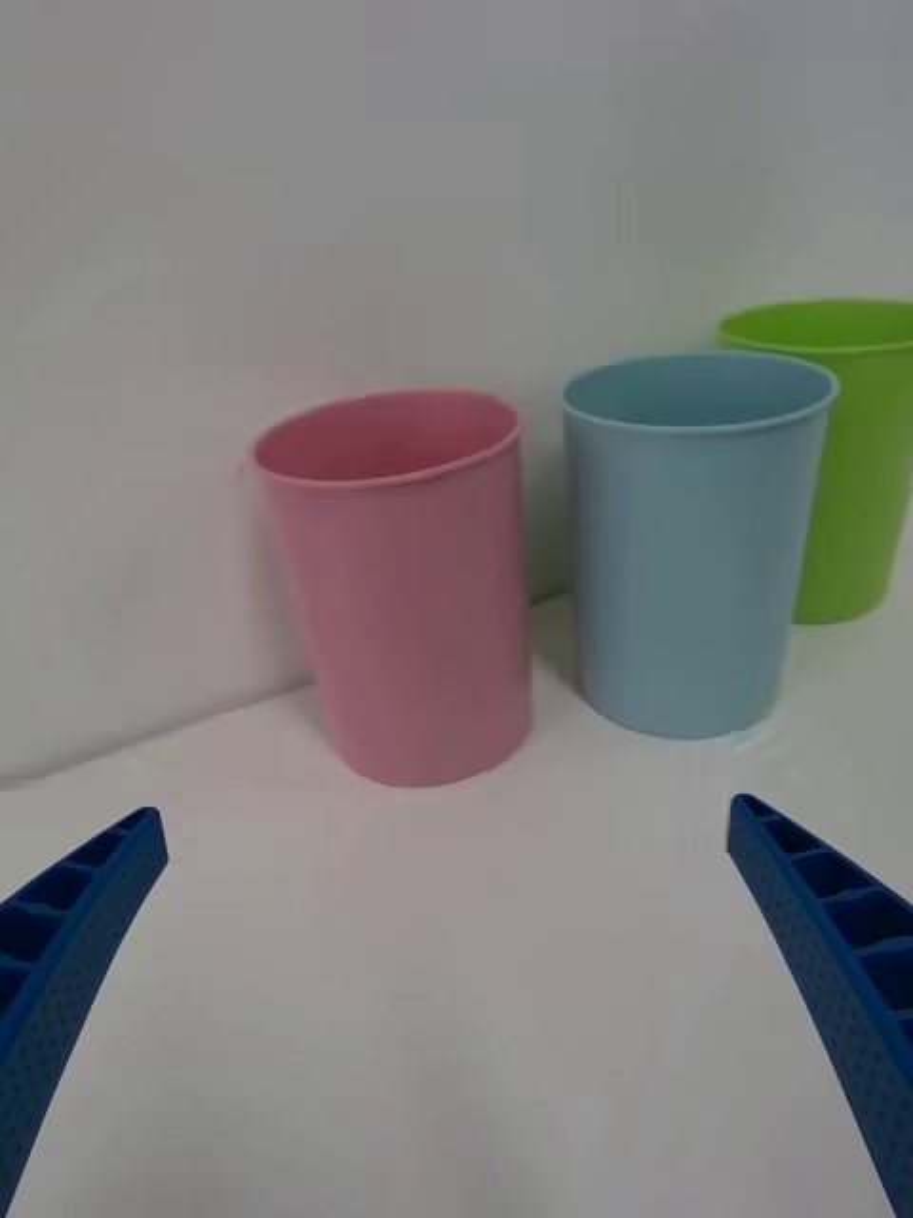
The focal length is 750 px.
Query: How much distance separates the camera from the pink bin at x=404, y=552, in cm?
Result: ~40.9 centimeters
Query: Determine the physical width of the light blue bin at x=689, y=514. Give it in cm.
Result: ~14.1 centimeters
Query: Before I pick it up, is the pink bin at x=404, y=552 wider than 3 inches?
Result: yep
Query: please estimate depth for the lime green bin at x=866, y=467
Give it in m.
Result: ~0.529 meters
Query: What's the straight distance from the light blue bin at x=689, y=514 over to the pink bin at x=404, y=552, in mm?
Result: ~163 millimeters
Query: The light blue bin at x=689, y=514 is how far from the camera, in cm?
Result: ~42.3 centimeters
